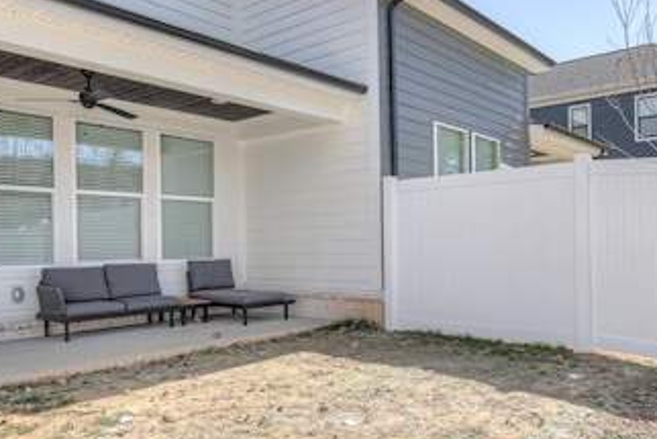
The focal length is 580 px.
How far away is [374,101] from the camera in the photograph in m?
8.05

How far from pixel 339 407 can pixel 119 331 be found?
181 inches

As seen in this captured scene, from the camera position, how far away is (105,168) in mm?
8596

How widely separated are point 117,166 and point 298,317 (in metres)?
3.27

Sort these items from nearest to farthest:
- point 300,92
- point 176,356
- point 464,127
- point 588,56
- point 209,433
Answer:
point 209,433, point 176,356, point 300,92, point 464,127, point 588,56

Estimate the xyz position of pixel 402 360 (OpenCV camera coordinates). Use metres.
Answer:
(0.78, 1.42, 5.72)

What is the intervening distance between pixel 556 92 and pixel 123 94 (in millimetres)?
15890

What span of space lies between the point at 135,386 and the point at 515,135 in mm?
8441

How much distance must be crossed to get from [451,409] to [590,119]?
17296mm

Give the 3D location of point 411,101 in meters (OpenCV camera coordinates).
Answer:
(1.28, -1.73, 8.56)

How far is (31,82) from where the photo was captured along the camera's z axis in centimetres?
781

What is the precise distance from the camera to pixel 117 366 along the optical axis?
611cm

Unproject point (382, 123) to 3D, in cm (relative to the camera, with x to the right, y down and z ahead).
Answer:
(80, -131, 803)

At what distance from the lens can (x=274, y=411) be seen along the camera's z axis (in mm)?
4274

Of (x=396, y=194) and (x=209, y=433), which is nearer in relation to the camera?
(x=209, y=433)

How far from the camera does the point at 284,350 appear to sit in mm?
6628

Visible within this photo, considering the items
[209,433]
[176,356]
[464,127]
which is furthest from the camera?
[464,127]

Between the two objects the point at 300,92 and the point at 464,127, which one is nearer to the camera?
the point at 300,92

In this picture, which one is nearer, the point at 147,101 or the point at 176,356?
the point at 176,356

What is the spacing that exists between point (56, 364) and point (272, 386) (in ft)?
7.73

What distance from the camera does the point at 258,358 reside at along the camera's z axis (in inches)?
246

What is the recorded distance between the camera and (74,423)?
14.1 ft

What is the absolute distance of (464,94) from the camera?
970 centimetres
